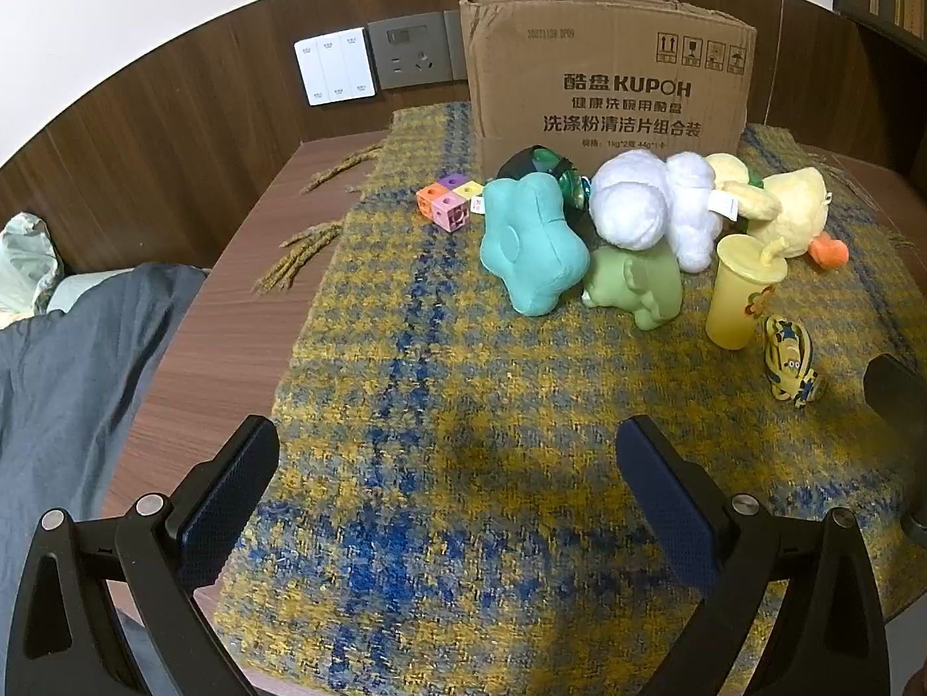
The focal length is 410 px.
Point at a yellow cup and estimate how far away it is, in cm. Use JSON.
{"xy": [745, 281], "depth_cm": 16.3}
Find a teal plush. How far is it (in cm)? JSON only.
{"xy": [531, 248], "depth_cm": 20.5}
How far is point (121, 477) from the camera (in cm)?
20.0
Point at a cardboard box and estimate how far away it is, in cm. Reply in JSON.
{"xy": [593, 76], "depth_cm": 25.2}
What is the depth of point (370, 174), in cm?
40.1
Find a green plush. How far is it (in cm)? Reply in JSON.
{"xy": [635, 281], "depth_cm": 19.6}
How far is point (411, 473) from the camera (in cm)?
17.9
